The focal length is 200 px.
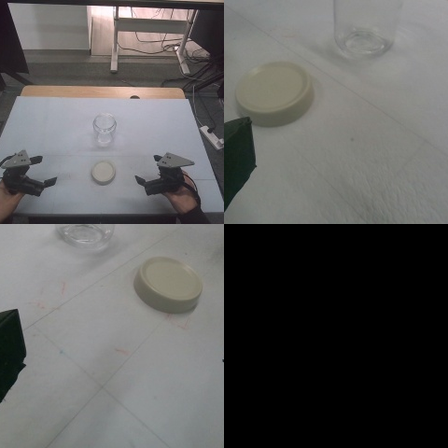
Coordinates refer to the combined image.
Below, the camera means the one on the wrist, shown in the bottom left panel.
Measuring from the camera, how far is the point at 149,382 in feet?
0.61

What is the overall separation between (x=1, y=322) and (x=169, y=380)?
6.22 inches

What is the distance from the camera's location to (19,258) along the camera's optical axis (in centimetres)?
25.0

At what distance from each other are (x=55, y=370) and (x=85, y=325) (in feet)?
0.19

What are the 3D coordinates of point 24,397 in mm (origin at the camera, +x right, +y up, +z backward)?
(-69, -48, -160)

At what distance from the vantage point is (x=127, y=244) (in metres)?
0.30

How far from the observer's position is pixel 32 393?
16.3 centimetres

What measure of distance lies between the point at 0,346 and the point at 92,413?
11.2cm

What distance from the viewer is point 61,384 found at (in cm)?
17.1

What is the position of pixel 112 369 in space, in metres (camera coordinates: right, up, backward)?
(0.001, -0.030, -0.187)

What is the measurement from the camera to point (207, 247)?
34.2 cm

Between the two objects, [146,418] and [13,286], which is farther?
[13,286]

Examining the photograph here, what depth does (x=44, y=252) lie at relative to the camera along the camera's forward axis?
26.5 centimetres

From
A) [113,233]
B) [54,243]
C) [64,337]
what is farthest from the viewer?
[113,233]

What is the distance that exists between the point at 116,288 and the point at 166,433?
0.17 meters

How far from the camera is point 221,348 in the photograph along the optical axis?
22.4 centimetres

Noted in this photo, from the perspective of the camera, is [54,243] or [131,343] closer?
[131,343]
